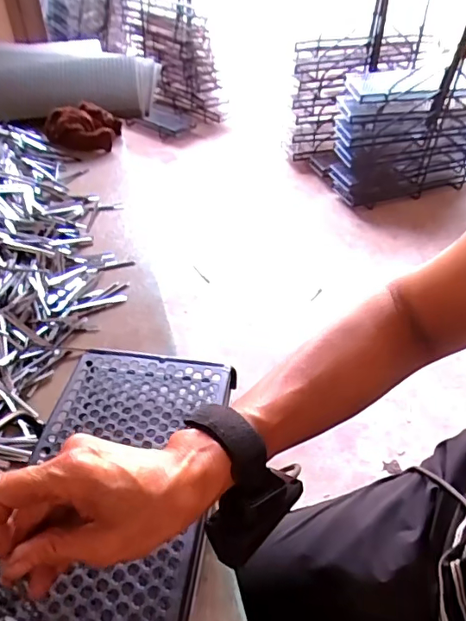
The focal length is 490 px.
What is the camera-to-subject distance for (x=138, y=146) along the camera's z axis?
1926 mm

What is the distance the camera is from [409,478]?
489mm

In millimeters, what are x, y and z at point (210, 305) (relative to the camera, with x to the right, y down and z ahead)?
(-62, -13, 1380)

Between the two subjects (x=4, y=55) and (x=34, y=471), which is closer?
(x=34, y=471)

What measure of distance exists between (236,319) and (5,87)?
0.772 meters

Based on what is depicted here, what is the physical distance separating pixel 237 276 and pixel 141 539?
1274mm

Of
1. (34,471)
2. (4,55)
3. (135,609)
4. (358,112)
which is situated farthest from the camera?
(358,112)

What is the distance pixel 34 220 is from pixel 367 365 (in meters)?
0.534

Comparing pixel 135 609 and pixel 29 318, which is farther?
pixel 29 318

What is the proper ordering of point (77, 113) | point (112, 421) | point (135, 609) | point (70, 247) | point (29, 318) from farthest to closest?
point (77, 113) → point (70, 247) → point (29, 318) → point (112, 421) → point (135, 609)

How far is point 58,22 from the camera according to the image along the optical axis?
2170 millimetres

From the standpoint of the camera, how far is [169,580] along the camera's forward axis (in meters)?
0.327

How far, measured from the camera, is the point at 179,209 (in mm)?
1852

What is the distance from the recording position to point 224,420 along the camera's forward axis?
31.7 cm

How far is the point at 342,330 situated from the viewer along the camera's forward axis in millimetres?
356

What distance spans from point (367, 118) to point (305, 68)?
32.5 centimetres

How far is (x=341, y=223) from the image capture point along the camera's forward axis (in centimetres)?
170.6

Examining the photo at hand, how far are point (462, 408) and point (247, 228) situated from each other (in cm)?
94.7

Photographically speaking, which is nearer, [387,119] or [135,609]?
[135,609]

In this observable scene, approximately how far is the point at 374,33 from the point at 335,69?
0.829 ft

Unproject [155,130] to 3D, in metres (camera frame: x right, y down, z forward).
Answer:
(-0.306, -0.712, 1.948)

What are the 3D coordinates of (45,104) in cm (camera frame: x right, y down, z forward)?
(-39.1, -42.9, 102.6)

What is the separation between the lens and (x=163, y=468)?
29.0 cm
